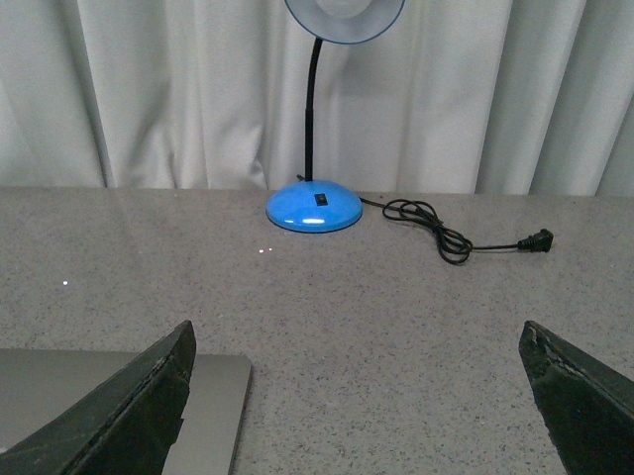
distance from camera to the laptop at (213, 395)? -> 30.0 cm.
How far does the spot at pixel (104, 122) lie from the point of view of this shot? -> 60.4 cm.
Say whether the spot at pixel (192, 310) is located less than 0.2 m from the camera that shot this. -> No.
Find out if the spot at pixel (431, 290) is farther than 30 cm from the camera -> Yes.
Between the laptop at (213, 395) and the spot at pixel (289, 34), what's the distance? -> 47.7 cm.
